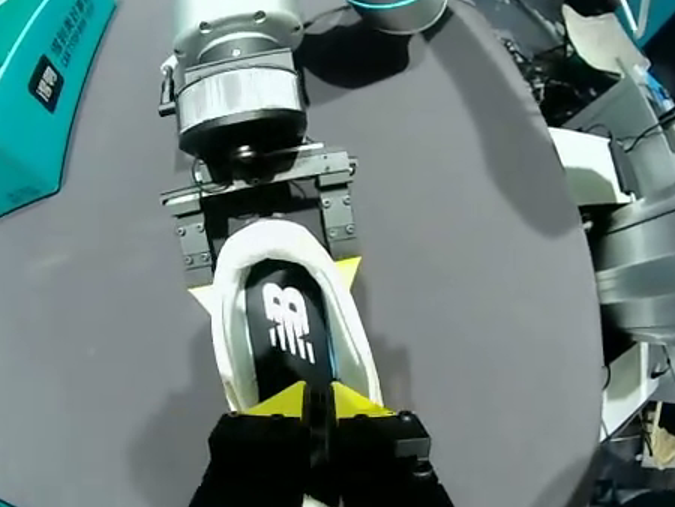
<question>How far off is the black insole seen at (290, 336) from whoever took this picture?</question>
<answer>8.4 in.</answer>
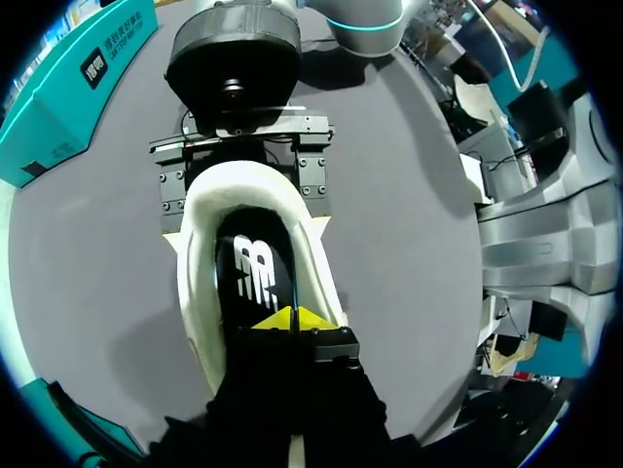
<question>How far off is the shoe seen at (200, 293) from whoever took this picture?</question>
<answer>4.1 in.</answer>
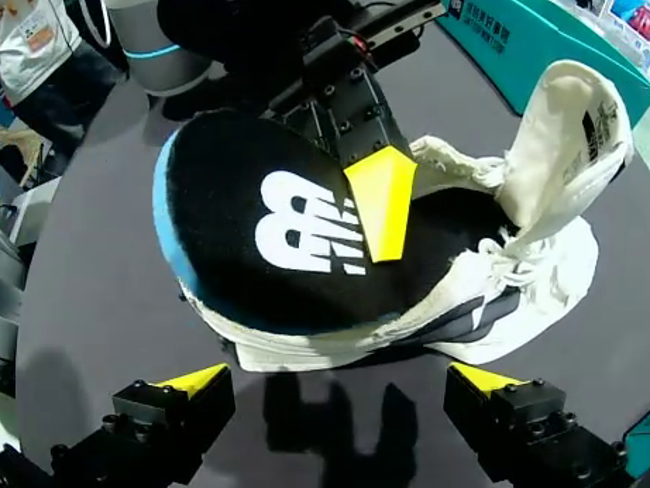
<question>How far off is the insole seen at (270, 220) from whoever took this picture?</question>
<answer>2.7 in.</answer>
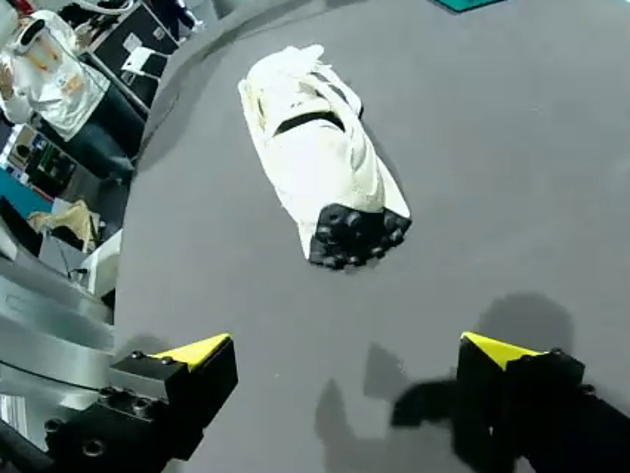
<question>How far off is the shoe seen at (320, 154) from whoever took this picture?</question>
<answer>7.5 in.</answer>
